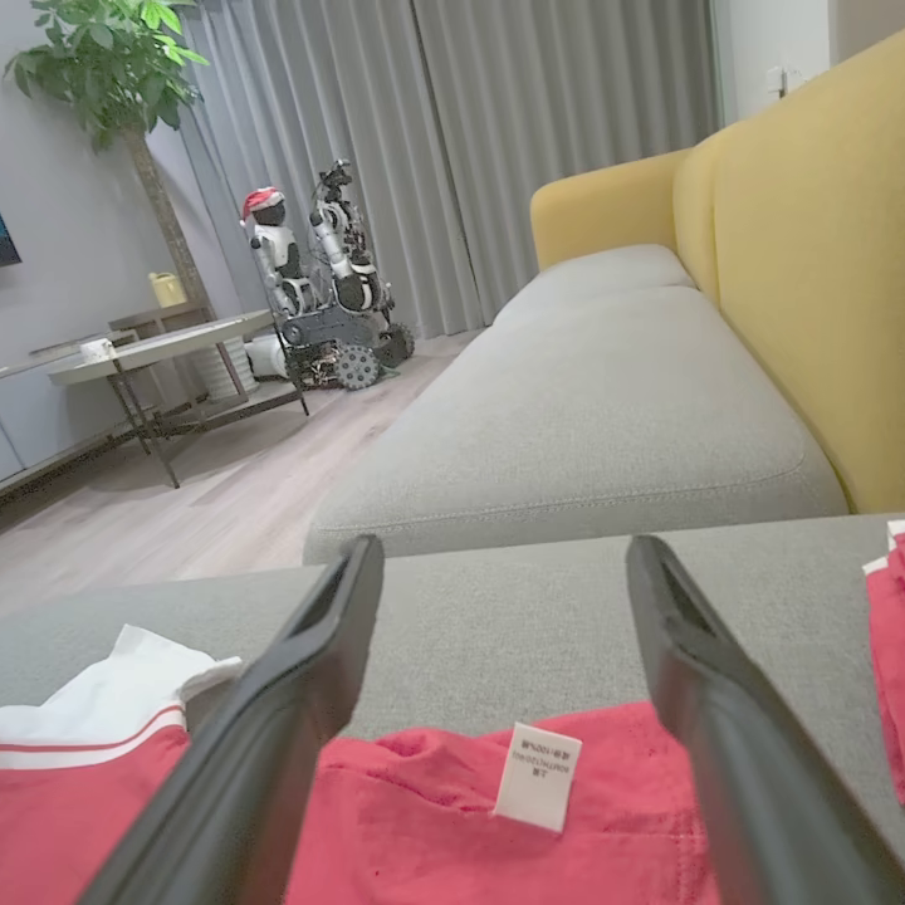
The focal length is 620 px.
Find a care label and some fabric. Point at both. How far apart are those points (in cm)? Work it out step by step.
Care label: pixel (543, 752), depth ≈ 22.9 cm
Fabric: pixel (410, 844), depth ≈ 21.4 cm
Gap in the image plane ≈ 5.4 cm
Depth gap = 22.9 − 21.4 = 1.5 cm
Total distance = √(gap in the image plane² + depth gap²) = √(5.4² + 1.5²) = 5.6 cm
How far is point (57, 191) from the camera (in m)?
2.689
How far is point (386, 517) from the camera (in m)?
0.651
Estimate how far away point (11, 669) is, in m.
0.454
